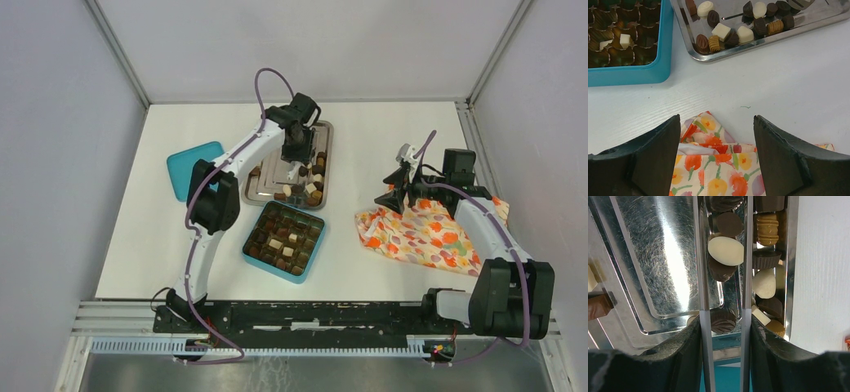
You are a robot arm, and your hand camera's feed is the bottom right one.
(1) What lateral offset do the fingertips have to make up to be aligned with the steel tray @ (654, 257)? Tell me briefly.
Solution: 3 inches left to line up with the steel tray @ (654, 257).
(2) What is the depth gap between the gripper fingertips and the steel tray @ (654, 257), along the approach direction only? Answer in a sentence.
Solution: That'd be 3 inches.
